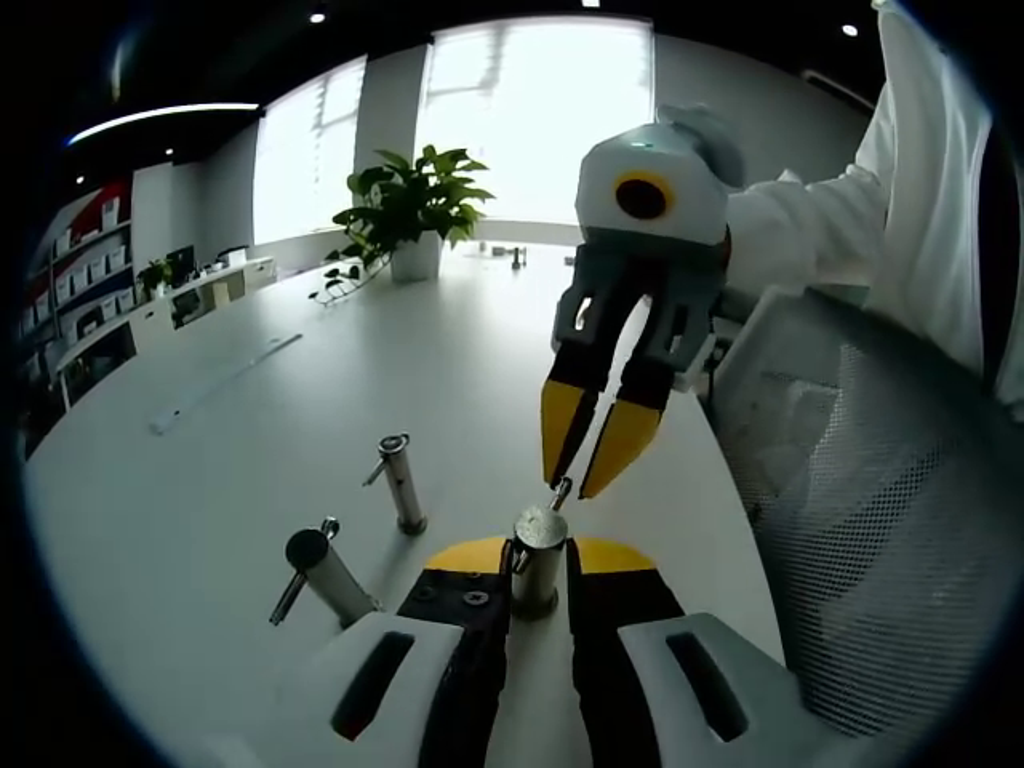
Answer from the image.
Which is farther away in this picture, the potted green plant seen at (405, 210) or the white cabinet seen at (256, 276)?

the white cabinet

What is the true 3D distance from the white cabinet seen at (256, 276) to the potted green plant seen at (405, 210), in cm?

266.0 centimeters

